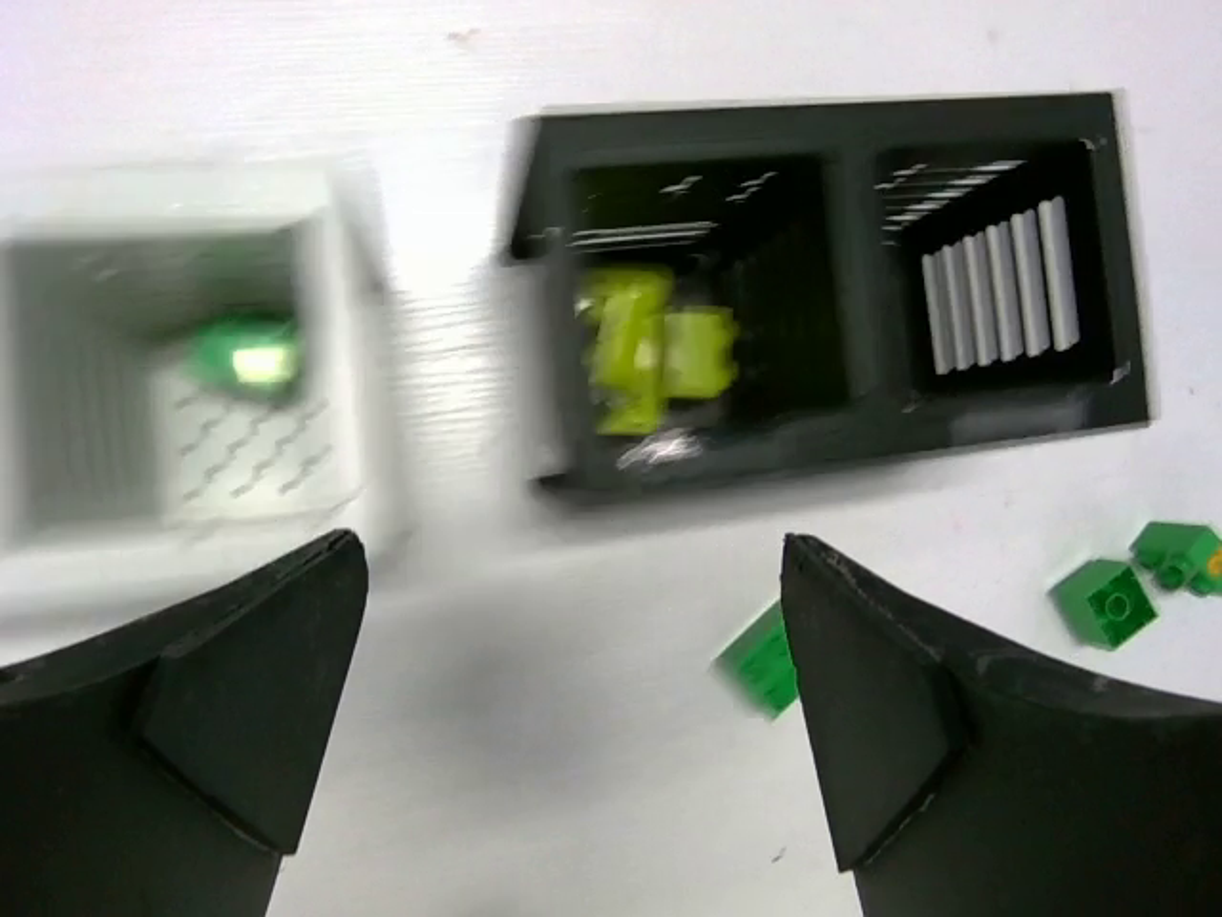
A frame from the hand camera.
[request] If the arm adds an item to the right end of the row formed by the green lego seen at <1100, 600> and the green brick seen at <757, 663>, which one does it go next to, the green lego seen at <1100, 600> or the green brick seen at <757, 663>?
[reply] The green lego.
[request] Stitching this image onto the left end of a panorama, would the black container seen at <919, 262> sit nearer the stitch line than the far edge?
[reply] Yes.
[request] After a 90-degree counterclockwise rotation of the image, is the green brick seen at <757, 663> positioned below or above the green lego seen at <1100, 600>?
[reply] Below.
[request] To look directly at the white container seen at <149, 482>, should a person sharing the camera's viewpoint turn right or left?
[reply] Left.
